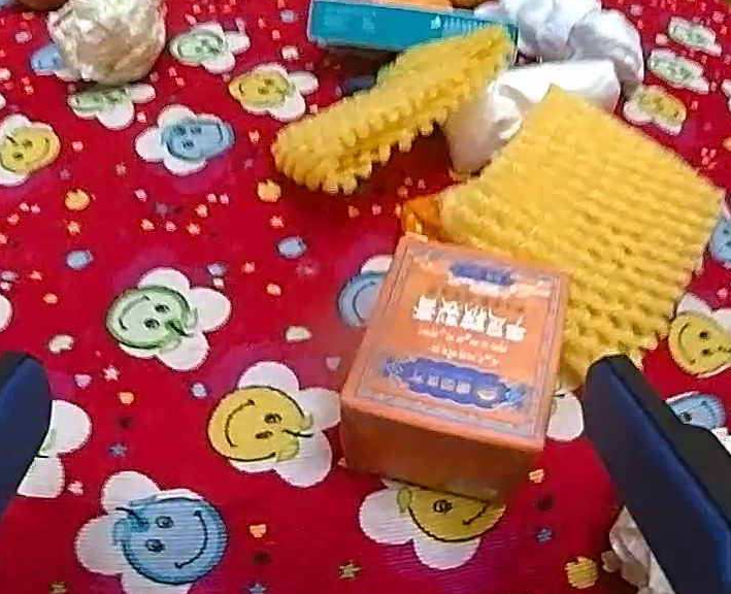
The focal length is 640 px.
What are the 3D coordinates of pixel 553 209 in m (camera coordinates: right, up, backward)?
(0.056, 0.024, -0.181)

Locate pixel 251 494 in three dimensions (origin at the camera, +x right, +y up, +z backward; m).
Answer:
(-0.029, -0.053, -0.161)

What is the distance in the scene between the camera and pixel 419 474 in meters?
0.155

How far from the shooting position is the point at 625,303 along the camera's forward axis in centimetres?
17.9

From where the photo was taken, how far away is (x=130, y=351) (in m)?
0.183

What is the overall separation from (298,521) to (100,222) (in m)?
0.127

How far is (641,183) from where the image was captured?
0.625ft

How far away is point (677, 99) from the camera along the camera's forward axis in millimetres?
286

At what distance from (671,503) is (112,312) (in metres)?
0.167

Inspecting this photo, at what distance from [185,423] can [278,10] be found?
9.23 inches

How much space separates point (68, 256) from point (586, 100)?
0.639 feet

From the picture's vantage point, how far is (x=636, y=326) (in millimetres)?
179

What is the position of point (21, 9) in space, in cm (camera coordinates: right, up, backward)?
(-20.4, 16.2, -30.5)

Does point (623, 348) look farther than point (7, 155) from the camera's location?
No

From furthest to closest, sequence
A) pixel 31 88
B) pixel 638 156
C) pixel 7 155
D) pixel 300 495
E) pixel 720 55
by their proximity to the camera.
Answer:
pixel 720 55 → pixel 31 88 → pixel 7 155 → pixel 638 156 → pixel 300 495

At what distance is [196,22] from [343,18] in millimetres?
98

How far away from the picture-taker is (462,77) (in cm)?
20.0

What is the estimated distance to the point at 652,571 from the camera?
0.433 ft

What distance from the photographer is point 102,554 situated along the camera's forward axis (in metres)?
0.145

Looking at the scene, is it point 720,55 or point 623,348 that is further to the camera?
point 720,55

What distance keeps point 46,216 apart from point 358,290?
118 millimetres

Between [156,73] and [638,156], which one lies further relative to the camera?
[156,73]

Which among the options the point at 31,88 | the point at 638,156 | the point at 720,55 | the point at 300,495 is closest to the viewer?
the point at 300,495
